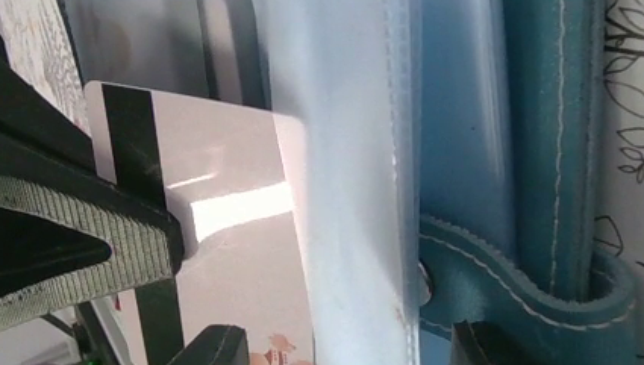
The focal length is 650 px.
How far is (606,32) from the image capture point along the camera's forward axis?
0.073 meters

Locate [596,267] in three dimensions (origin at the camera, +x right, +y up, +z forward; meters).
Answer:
(0.035, -0.011, 0.083)

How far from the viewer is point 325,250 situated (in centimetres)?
12.2

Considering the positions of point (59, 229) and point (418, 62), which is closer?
point (418, 62)

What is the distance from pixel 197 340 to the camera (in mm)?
88

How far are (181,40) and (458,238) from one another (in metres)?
0.089

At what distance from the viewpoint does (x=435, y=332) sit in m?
0.104

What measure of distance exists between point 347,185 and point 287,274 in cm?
4.2

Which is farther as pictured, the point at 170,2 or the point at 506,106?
the point at 170,2

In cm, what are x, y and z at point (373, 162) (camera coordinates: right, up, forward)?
(0.8, 0.3, 9.6)

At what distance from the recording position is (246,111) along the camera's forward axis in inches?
4.93

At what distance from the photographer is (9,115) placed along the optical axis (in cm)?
16.1

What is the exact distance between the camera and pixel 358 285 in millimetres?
112

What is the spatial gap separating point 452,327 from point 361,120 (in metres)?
0.034

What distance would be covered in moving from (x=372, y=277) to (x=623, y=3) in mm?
57

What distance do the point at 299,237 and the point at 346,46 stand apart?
5.1 cm

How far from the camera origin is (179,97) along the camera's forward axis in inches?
5.24

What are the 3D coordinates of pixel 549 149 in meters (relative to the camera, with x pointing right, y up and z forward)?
(0.028, 0.004, 0.079)

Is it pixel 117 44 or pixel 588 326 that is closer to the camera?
pixel 588 326

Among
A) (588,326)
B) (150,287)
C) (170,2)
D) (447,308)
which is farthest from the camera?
(150,287)

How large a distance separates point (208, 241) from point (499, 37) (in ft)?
0.300

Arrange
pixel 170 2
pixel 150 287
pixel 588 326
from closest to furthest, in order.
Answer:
1. pixel 588 326
2. pixel 170 2
3. pixel 150 287

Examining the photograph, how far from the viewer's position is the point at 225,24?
14.0 centimetres
